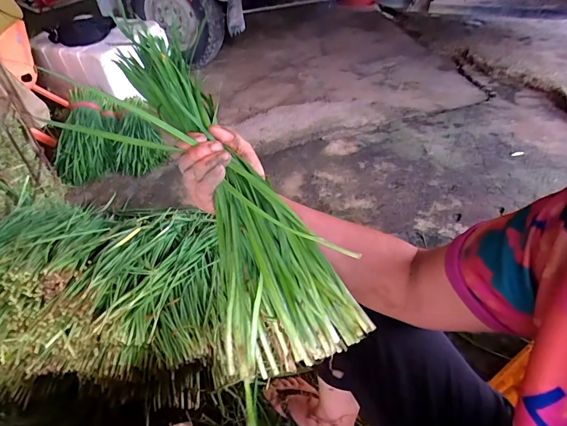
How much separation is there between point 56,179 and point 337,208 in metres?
0.97

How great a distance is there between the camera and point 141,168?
4.491 feet

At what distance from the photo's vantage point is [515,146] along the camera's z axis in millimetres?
1322

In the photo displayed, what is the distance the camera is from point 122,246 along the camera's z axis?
0.78 metres

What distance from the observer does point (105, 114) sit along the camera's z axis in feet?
4.96

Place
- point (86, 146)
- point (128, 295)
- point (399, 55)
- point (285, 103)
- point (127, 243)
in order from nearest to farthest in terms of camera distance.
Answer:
point (128, 295) → point (127, 243) → point (86, 146) → point (285, 103) → point (399, 55)

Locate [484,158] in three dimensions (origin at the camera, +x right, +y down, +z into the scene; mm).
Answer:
(713, -195, 1270)

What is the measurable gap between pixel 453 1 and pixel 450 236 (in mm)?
937

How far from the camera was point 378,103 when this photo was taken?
1611 millimetres

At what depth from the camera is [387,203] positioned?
1166 mm

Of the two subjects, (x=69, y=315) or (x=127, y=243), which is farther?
(x=127, y=243)

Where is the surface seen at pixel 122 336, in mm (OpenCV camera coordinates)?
(-277, 212, 616)

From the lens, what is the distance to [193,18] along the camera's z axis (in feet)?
5.43

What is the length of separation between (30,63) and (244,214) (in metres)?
1.61

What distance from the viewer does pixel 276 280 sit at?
28.5 centimetres

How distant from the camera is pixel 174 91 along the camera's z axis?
0.37 m

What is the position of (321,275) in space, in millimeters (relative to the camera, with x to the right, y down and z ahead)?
(32, 53, 301)

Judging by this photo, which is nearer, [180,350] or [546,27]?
[180,350]

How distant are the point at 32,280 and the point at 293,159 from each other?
100.8 centimetres

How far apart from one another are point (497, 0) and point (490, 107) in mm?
406

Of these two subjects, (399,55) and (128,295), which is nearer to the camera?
(128,295)

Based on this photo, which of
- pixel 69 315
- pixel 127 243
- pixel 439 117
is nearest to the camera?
pixel 69 315

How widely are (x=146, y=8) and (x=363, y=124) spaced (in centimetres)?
116.7
